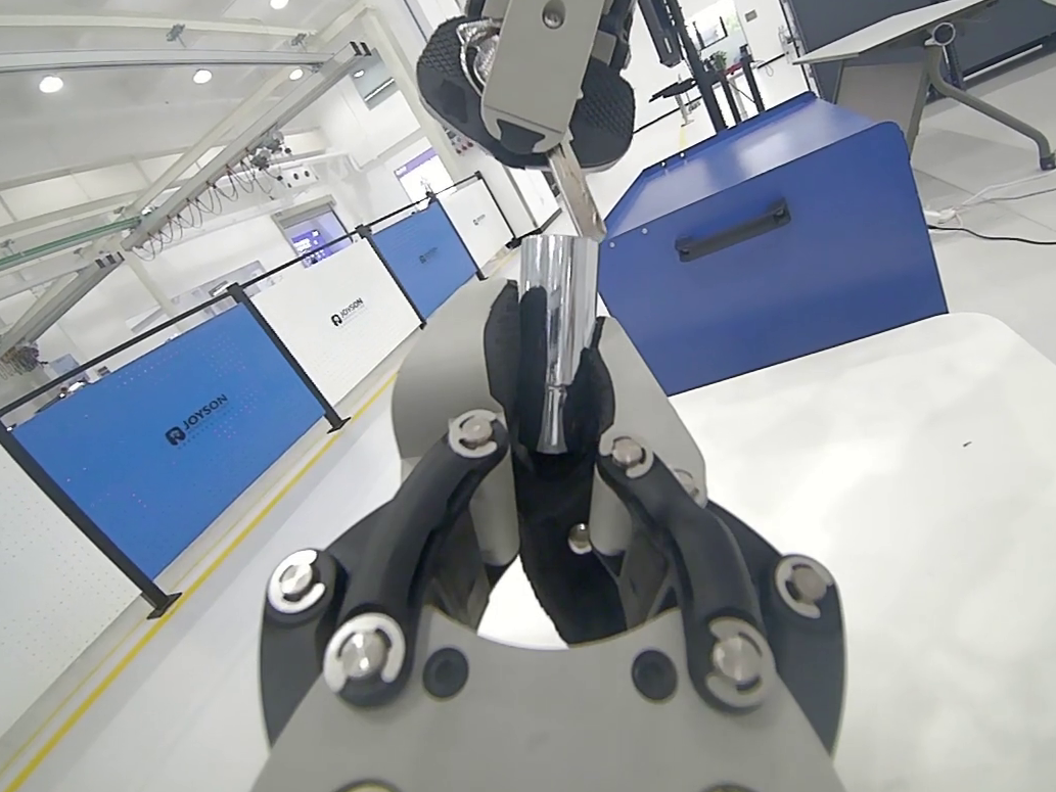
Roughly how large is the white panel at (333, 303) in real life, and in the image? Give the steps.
Real size ≈ 94.0 cm
Opposite edges: (307, 267), (379, 364)
Size in pixels = √((379 − 307)² + (364 − 267)²) = 121 px
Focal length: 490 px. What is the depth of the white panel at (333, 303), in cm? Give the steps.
Distance = focal length × real size ÷ size in pixels = 490 × 94.0 ÷ 121 = 380.7 cm
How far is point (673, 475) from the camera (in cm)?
8.9
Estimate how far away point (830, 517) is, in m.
0.389
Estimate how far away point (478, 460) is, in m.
0.088
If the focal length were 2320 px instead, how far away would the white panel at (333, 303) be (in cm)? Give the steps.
Distance = focal length × real size ÷ size in pixels = 2320 × 94.0 ÷ 121 = 1802.3 cm
